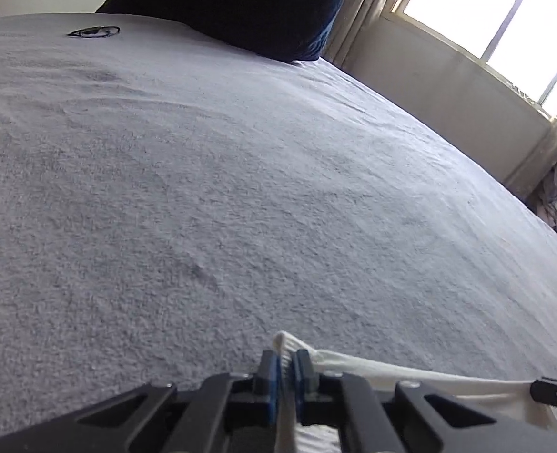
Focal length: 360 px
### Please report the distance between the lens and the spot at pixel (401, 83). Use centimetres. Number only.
217.8

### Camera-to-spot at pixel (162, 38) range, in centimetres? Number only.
66.3

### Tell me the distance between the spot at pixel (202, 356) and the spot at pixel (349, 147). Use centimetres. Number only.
44.9

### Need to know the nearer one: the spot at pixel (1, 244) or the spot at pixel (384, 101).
spot at pixel (1, 244)

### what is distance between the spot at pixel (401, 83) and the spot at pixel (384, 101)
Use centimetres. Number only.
114.5

